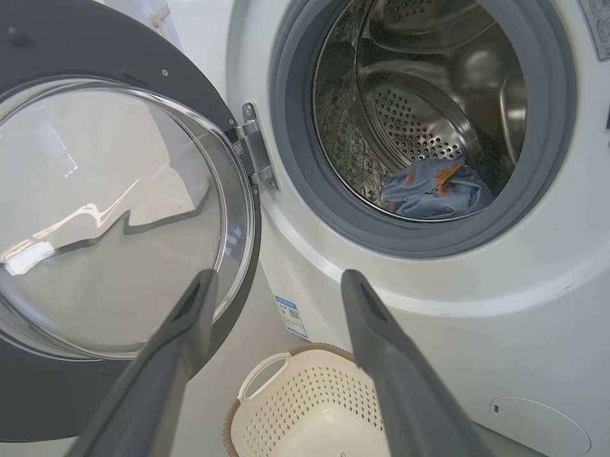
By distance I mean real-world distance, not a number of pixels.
Input: If I drew a straight line from the point at (514, 372) to the point at (445, 301), how long would it be? A rough figure will do.
Output: 9 centimeters
Input: If I drew a straight line from the point at (405, 44) to the point at (361, 52), how long would it be? A rough figure will do.
Output: 7 centimeters
Input: If I drew a straight line from the point at (383, 127) to the point at (504, 76), how long would it be? A rough figure will do.
Output: 20 centimeters
Input: In this picture, how far from the camera is the point at (383, 127)? A rough figure will do.
Output: 62 centimeters
Input: What's the distance from my viewpoint to the point at (50, 174)? A rough figure will do.
Output: 25 centimeters
Input: Would you say the point at (361, 52) or the point at (445, 301) is farther from the camera?
Output: The point at (361, 52)
Input: The point at (504, 76): more than 100 centimeters from the lens or not?
Output: No
